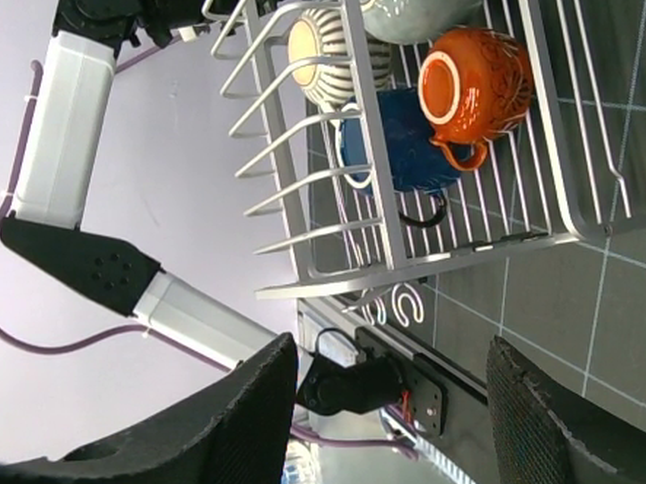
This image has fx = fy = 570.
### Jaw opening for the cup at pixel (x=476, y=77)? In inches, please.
3.2

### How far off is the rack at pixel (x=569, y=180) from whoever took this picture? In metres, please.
0.346

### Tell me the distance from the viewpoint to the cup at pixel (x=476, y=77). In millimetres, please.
391

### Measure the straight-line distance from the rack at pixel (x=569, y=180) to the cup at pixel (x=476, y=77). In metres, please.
0.103

